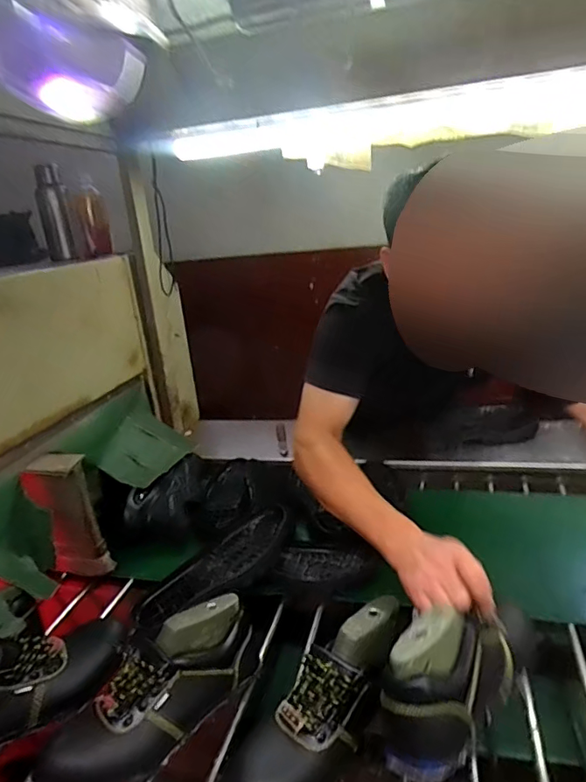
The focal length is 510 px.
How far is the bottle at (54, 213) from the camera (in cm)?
125.0
